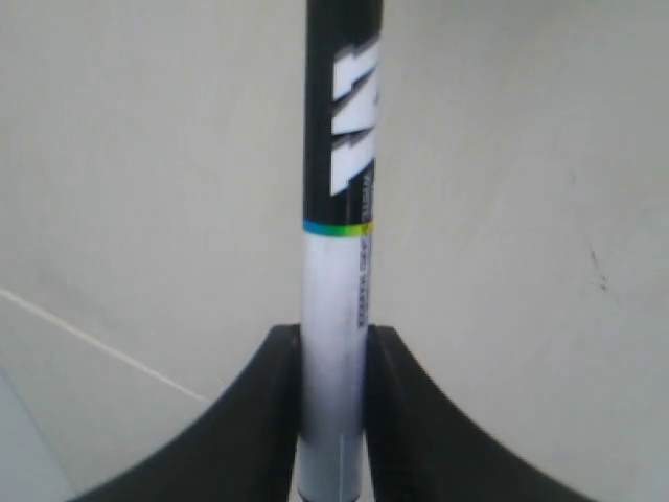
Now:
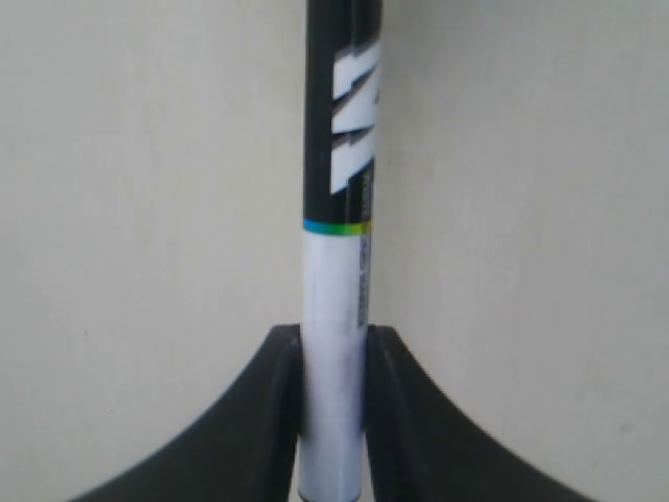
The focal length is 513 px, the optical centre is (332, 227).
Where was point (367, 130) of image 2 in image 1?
moved
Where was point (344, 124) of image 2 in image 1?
moved
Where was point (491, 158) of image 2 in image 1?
out of view
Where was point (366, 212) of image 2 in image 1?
moved
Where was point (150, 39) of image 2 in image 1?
out of view
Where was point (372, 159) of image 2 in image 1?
moved
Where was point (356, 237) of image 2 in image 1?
moved
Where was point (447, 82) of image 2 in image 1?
out of view
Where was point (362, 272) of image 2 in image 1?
moved
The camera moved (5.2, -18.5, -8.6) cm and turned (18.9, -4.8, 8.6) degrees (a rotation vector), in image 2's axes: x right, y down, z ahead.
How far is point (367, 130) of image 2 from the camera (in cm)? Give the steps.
In image 1: it moved, so can't triangulate
Depth ≈ 9.4 cm
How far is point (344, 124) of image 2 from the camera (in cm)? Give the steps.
In image 1: it moved, so can't triangulate
Depth ≈ 9.2 cm
